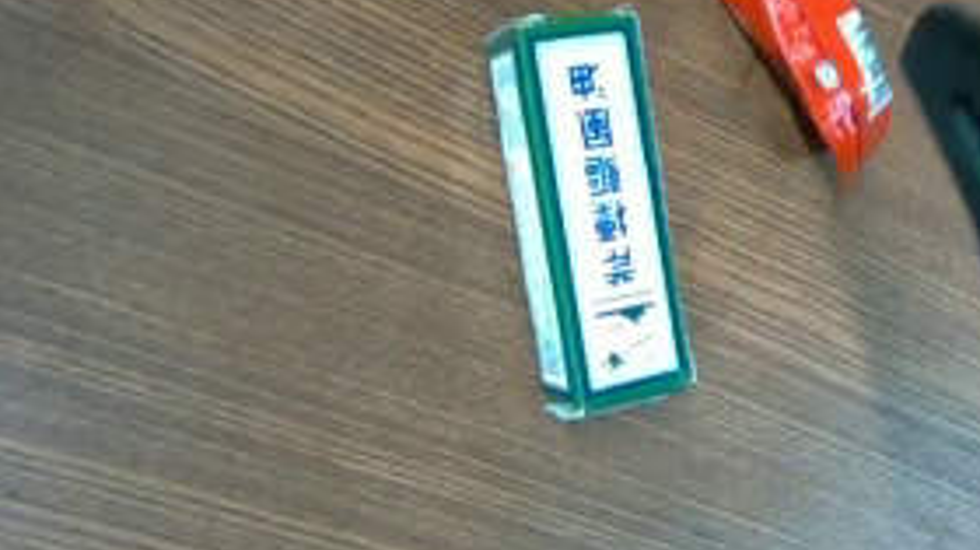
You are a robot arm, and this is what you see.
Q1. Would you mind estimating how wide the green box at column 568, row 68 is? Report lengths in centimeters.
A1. About 3.6 centimeters, judging by the image.

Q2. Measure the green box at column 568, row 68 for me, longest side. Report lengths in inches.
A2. Estimated 3.7 inches.

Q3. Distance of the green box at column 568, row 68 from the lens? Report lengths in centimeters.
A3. Close to 27.1 centimeters.

